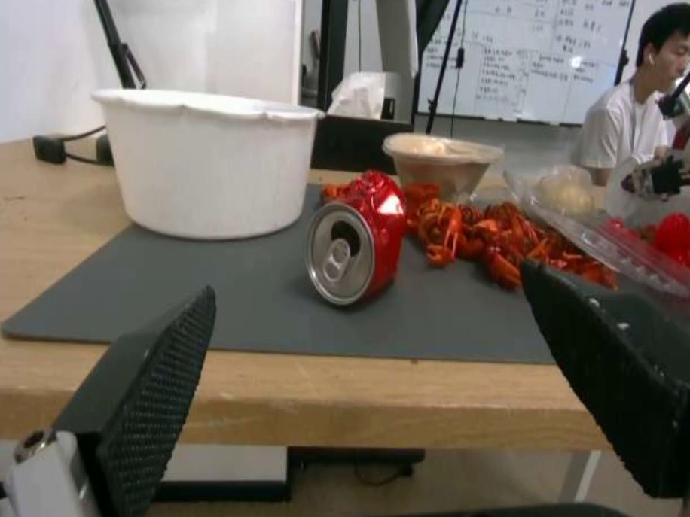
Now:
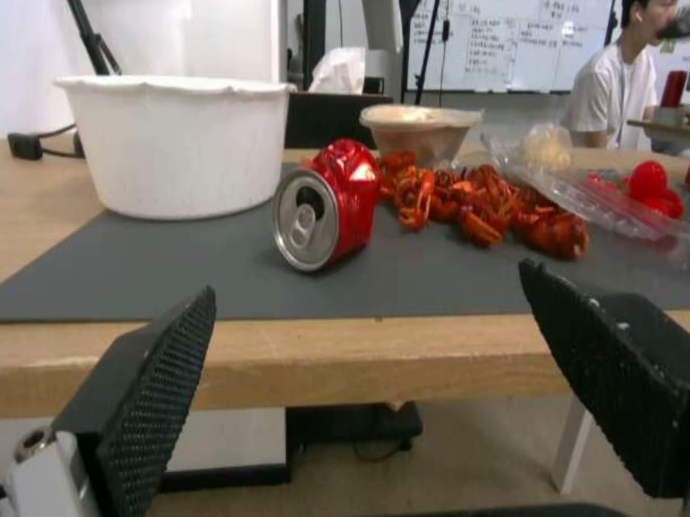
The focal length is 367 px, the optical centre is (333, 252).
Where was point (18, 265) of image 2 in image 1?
[51, 277]
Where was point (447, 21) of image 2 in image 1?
[461, 48]
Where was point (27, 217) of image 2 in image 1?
[56, 225]
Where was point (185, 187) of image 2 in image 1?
[215, 208]
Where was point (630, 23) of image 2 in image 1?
[642, 64]
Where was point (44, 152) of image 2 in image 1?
[68, 157]
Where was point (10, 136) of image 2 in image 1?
[36, 139]
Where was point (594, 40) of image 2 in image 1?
[604, 76]
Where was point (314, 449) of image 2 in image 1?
[314, 468]
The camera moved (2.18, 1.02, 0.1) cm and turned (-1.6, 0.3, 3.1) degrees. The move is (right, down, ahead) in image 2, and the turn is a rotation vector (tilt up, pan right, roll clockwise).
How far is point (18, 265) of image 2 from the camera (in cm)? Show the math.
Match in image 1: (51, 277)
Lens distortion: small
Corrected for the turn = (51, 277) rotated by (1.6, -0.3, -3.1) degrees = (50, 282)
Parallax in x = 50 - 18 = 32 px
Pixels from centre = 50 - 333 = -283 px
Depth = (focal length × move right - pixels from centre × move ahead) / parallax = (367 × 2.18 - (-283) × 0.1) / 32 = (800.06 - (-28.3)) / 32 = 828.36 / 32 = 25.9 cm
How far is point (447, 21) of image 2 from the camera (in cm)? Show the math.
Match in image 1: (461, 48)
Lens distortion: small, but non-square pixels can throw off triangulation
Estimated depth ≈ 244.8 cm
